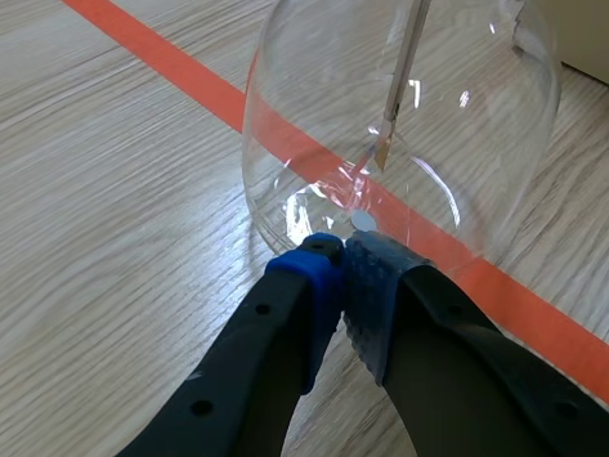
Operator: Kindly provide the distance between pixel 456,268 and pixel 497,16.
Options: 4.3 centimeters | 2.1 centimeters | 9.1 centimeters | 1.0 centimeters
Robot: 9.1 centimeters
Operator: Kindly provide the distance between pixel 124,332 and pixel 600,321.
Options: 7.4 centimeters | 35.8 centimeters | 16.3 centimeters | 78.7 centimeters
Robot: 16.3 centimeters
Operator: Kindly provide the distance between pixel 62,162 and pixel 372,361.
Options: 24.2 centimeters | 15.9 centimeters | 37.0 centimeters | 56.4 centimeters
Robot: 15.9 centimeters
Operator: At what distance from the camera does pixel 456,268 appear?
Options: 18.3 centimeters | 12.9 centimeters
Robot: 18.3 centimeters
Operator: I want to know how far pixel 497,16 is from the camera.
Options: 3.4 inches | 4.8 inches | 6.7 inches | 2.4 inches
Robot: 4.8 inches
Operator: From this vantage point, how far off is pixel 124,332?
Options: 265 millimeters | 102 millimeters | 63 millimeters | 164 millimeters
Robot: 164 millimeters
